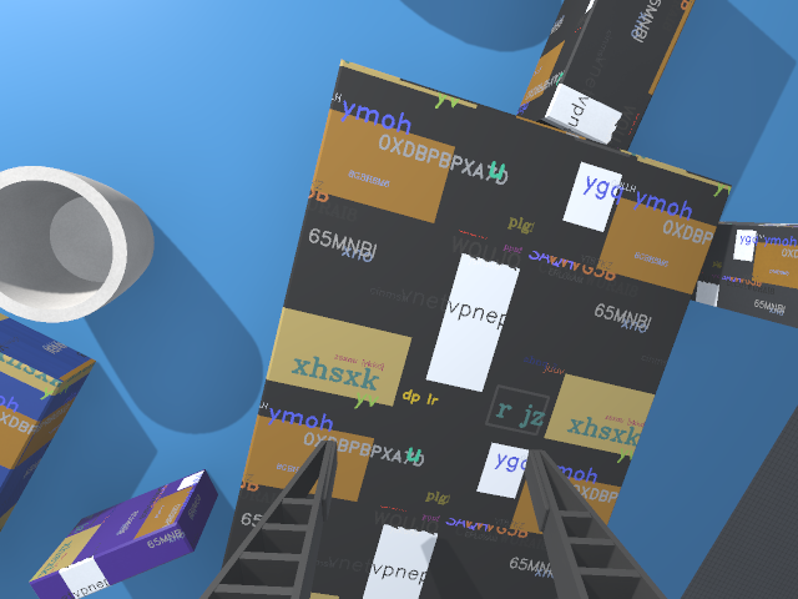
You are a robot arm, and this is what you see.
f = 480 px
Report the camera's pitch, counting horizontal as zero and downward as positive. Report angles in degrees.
77
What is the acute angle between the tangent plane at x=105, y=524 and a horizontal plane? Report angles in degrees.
90
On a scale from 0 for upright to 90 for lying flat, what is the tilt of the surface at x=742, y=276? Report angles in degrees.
0
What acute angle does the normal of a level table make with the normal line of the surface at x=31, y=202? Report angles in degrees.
82
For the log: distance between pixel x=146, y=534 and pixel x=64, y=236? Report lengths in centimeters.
11.8
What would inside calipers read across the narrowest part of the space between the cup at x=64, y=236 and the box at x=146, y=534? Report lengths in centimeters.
8.2
